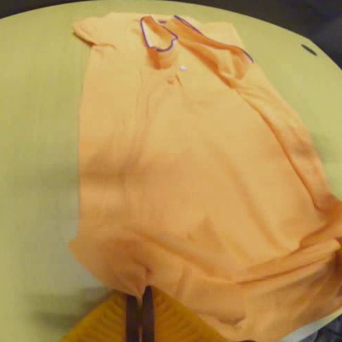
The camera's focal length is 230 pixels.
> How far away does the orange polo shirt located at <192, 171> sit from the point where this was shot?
8.2 in
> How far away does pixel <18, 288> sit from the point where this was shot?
5.0 in
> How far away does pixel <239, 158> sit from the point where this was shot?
8.8 in
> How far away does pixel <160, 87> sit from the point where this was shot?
9.5 in
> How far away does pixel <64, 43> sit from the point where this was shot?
10.7 in
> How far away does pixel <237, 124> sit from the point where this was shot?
9.6 in
